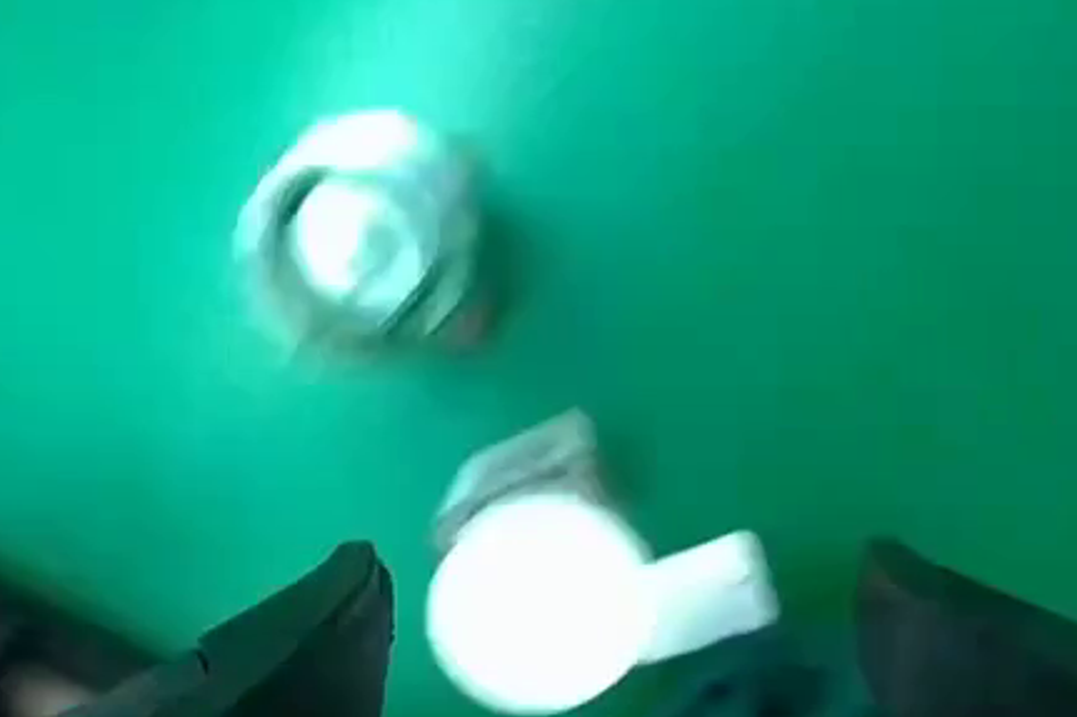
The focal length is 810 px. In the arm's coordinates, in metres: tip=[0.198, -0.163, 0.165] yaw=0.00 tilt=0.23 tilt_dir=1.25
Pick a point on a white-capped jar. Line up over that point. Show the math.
White-capped jar: pixel (533, 598)
Going straight down, the gripper lands at: (565, 480)
Offset right in the picture ≈ -0.008 m
Offset up in the picture ≈ -0.023 m
Picture right, in the arm's axes = (cos(yaw), sin(yaw)) = (cos(0.00), sin(0.00)) = (1.000, 0.000)
Picture up, in the arm's axes = (-sin(yaw), cos(yaw)) = (0.000, 1.000)
Move = offset right * picture right + offset up * picture up = -0.008 * (1.000, 0.000) + (-0.023) * (0.000, 1.000) = (-0.008, -0.023) m
New position = tip + move = (0.198, -0.163) + (-0.008, -0.023) = (0.190, -0.186) m
Distance to move = sqrt((-0.008)^2 + (-0.023)^2) = 0.024 m
Lined up before the move (within 0.02 m)? 0.024 >= 0.02, so no
